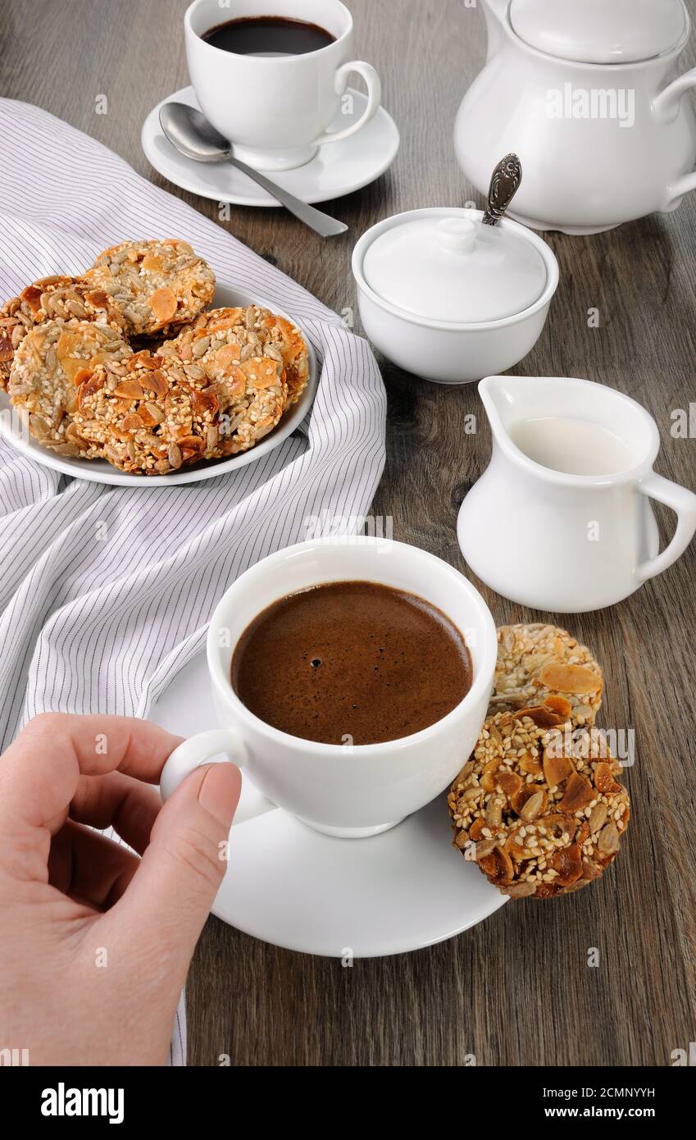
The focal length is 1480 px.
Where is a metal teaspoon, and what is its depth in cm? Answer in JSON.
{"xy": [221, 148], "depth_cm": 85.8}
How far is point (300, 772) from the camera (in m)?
0.495
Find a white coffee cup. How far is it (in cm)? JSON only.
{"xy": [336, 768], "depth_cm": 48.8}
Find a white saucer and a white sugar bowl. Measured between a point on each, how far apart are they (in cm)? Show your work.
White saucer: pixel (335, 871), depth ≈ 52.9 cm
White sugar bowl: pixel (453, 292), depth ≈ 68.2 cm
Offset in the image plane ≈ 24.1 cm
Depth offset = 68.2 - 52.9 = 15.3 cm
Distance = √(offset in the image plane² + depth offset²) = √(24.1² + 15.3²) = 28.5 cm
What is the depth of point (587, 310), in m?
0.794
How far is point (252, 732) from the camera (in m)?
0.494
